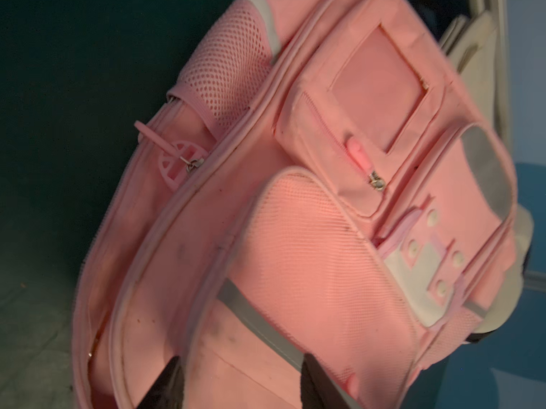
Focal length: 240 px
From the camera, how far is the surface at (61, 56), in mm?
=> 120 mm, roughly.
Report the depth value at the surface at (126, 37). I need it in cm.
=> 13.9 cm or so.
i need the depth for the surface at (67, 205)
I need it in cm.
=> Maybe 12.4 cm.
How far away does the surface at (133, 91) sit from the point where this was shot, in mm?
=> Estimated at 143 mm.
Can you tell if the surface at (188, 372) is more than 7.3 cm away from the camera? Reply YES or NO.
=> YES.
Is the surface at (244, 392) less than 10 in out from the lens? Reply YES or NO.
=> YES.
